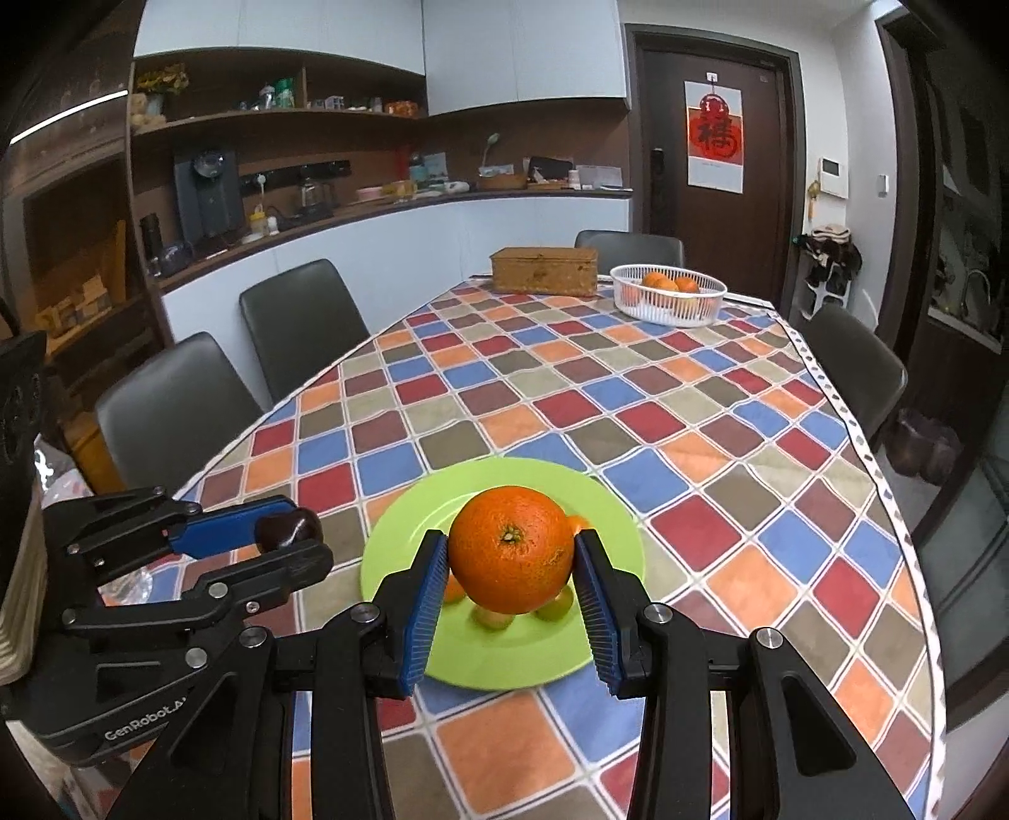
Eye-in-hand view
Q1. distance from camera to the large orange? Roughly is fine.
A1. 105 millimetres.

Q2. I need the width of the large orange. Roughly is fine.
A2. 38 millimetres.

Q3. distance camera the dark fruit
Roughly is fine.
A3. 129 millimetres.

